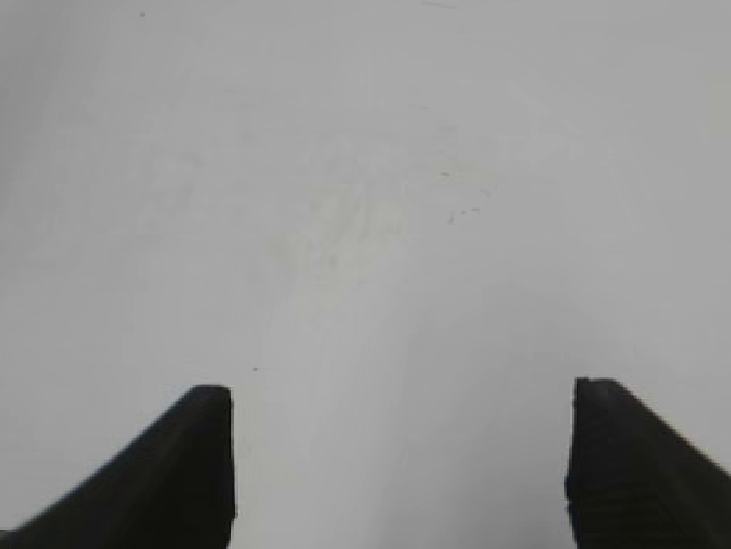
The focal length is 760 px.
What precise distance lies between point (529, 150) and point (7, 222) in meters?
0.32

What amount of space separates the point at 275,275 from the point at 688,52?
13.32 inches

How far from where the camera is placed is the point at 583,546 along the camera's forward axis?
0.369 ft

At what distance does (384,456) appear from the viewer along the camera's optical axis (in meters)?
0.36

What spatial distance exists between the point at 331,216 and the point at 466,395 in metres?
0.14

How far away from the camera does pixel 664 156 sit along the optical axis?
47.6cm

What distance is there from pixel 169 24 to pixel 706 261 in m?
0.41

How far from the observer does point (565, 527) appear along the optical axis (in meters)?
0.34

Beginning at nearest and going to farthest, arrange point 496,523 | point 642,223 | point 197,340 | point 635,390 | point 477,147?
point 496,523 → point 635,390 → point 197,340 → point 642,223 → point 477,147

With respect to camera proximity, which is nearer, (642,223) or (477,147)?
(642,223)

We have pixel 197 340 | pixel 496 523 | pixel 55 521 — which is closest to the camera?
pixel 55 521

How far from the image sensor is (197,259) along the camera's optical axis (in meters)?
0.44

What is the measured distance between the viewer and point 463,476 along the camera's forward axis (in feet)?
1.17

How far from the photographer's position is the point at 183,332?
16.14 inches

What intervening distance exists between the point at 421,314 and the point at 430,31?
249 mm

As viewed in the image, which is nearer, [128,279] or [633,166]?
[128,279]

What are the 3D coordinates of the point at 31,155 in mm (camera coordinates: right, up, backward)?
(-208, 74, -496)

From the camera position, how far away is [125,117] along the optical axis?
0.52 m

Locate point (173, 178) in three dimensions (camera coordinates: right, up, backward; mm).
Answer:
(-117, 59, -480)

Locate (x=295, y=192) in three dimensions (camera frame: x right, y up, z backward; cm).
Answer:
(-4.2, 5.0, -46.9)

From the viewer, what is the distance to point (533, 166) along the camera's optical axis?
18.71 inches

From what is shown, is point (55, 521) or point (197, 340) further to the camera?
point (197, 340)

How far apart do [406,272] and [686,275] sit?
0.16 metres
